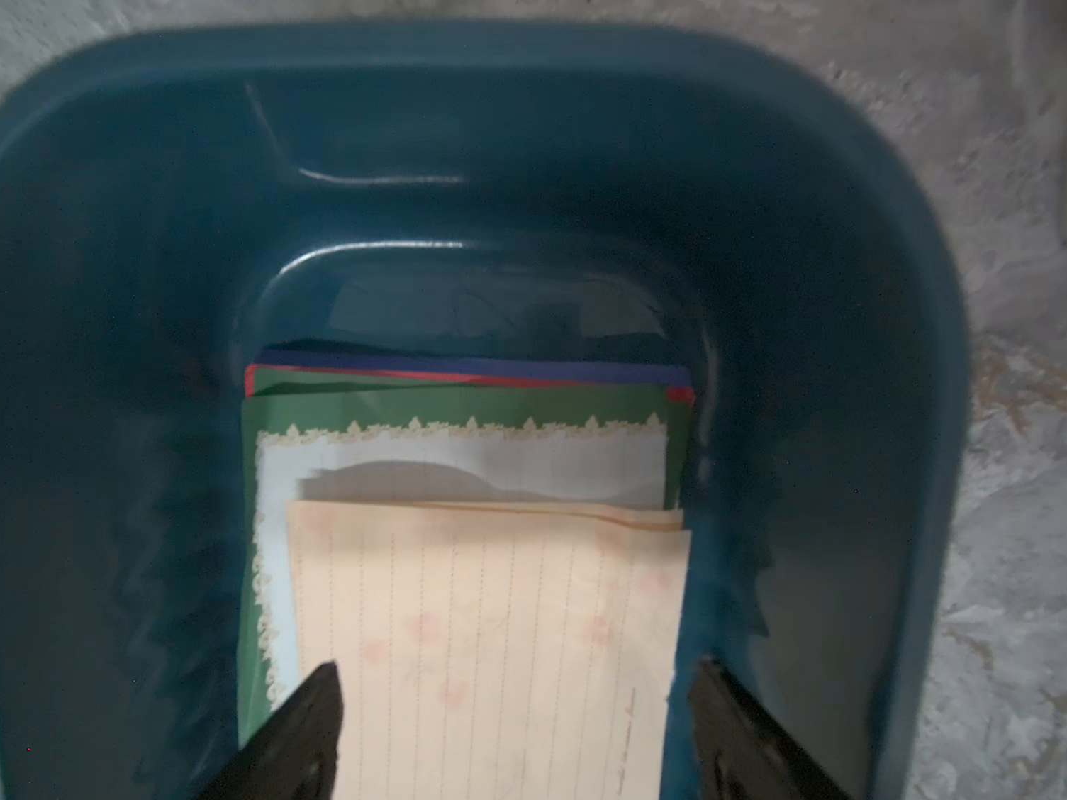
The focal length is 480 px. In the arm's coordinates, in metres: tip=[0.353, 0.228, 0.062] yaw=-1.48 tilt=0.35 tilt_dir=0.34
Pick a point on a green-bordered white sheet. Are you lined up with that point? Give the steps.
Green-bordered white sheet: pixel (459, 452)
Going straight down, the gripper lands at: (535, 614)
Offset right in the image ≈ -0.019 m
Offset up in the image ≈ 0.040 m
Image right, in the arm's axes = (cos(yaw), sin(yaw)) = (cos(-1.48), sin(-1.48)) = (0.091, -0.996)
Image up, in the arm's axes = (-sin(yaw), cos(yaw)) = (0.996, 0.091)
Move = offset right × image right + offset up × image up = -0.019 × (0.091, -0.996) + 0.040 × (0.996, 0.091) = (0.038, 0.023) m
New position = tip + move = (0.353, 0.228) + (0.038, 0.023) = (0.391, 0.251) m
Distance to move = √(0.038² + 0.023²) = 0.044 m
Lined up (within 0.02 m)? 0.044 ≥ 0.02, so no
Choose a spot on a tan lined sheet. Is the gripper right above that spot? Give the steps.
Tan lined sheet: pixel (495, 647)
Going straight down, the gripper lands at: (535, 614)
Offset right in the image ≈ -0.010 m
Offset up in the image ≈ -0.009 m
Image right, in the arm's axes = (cos(yaw), sin(yaw)) = (cos(-1.48), sin(-1.48)) = (0.091, -0.996)
Image up, in the arm's axes = (-sin(yaw), cos(yaw)) = (0.996, 0.091)
Move = offset right × image right + offset up × image up = -0.010 × (0.091, -0.996) + (-0.009) × (0.996, 0.091) = (-0.010, 0.009) m
New position = tip + move = (0.353, 0.228) + (-0.010, 0.009) = (0.343, 0.237) m
Distance to move = √((-0.010)² + 0.009²) = 0.013 m
Lined up (within 0.02 m)? 0.013 < 0.02, so yes
